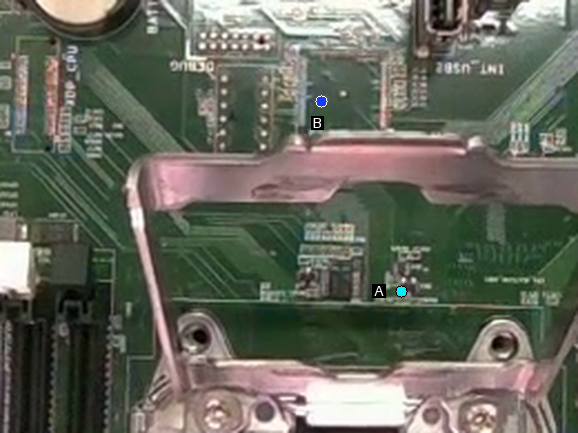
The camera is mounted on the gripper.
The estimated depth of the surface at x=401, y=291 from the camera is 16.2 cm.
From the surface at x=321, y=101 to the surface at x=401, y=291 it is 3.8 cm.
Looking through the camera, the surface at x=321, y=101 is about 16.4 cm away.
